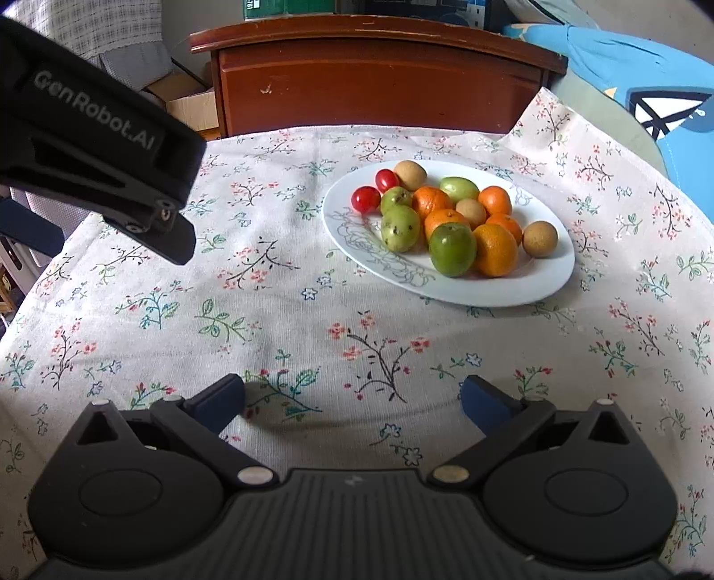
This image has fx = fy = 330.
Checking the spot at pixel (530, 444) against the spot at pixel (339, 165), the farther from the camera turns out to be the spot at pixel (339, 165).
Comparing the spot at pixel (372, 139) with the spot at pixel (547, 197), the object at greater depth is the spot at pixel (372, 139).
The depth of the spot at pixel (539, 374) is 0.160 m.
The vector from the spot at pixel (372, 139) to the spot at pixel (495, 432) has a length of 0.373 m.
The vector from the spot at pixel (547, 197) to the spot at pixel (539, 374) has a length of 0.242 m.
Measured from the camera, the farther of the spot at pixel (346, 234) and the spot at pixel (495, 432) is the spot at pixel (346, 234).
The spot at pixel (530, 444) and the spot at pixel (346, 234) are 0.181 m apart.
